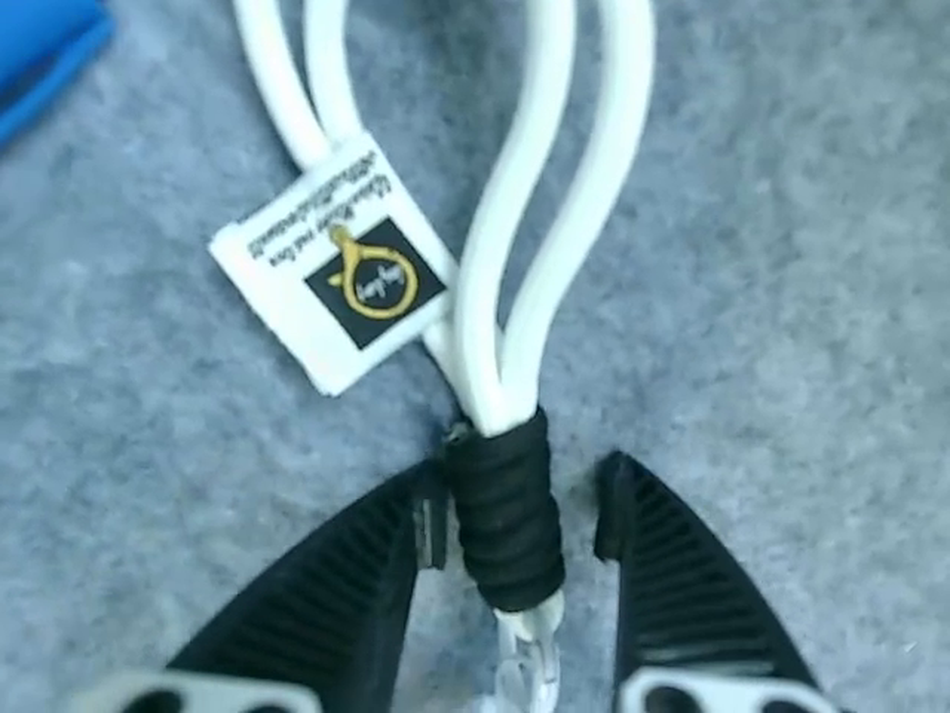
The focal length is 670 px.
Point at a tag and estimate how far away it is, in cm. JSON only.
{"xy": [345, 268], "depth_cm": 11.8}
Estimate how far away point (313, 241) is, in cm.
11.6
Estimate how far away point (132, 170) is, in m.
0.115
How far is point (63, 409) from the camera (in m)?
0.124
